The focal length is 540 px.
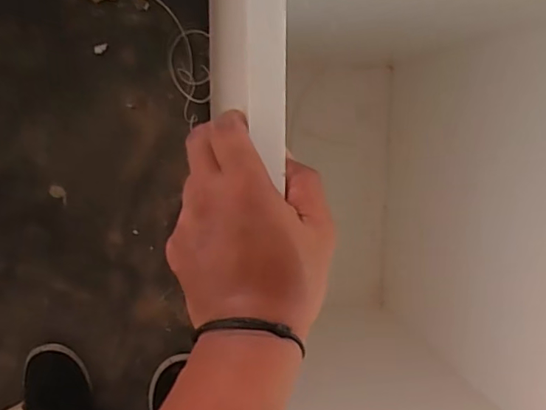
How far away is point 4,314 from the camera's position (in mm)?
864

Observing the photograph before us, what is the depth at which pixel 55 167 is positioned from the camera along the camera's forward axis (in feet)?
2.72

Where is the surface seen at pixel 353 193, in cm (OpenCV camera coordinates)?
(12.6, -1.9, 85.6)

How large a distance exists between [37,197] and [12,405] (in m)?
0.35

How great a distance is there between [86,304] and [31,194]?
0.20 meters

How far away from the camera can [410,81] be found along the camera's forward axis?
2.805 feet

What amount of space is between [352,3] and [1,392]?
33.60 inches

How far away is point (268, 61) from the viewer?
0.28 m

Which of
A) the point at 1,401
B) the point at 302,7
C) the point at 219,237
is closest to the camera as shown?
the point at 219,237

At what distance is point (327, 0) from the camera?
79.9cm

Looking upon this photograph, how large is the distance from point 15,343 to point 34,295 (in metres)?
0.09

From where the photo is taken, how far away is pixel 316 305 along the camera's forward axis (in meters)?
0.28

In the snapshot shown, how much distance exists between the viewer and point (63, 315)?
87.2cm

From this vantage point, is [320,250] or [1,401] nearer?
[320,250]

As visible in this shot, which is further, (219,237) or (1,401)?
(1,401)

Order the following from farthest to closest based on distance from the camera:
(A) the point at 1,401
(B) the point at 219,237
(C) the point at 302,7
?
(A) the point at 1,401 → (C) the point at 302,7 → (B) the point at 219,237

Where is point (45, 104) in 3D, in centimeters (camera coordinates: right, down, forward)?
(-34.8, -15.4, 80.8)

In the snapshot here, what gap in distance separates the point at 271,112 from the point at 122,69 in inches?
23.40

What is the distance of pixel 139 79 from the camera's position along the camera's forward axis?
82.1cm

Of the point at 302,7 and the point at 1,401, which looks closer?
the point at 302,7

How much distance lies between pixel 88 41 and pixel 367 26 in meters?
0.42

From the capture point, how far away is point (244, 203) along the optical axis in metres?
0.26

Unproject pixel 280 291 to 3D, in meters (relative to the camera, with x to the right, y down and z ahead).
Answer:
(0.003, 0.042, 0.264)
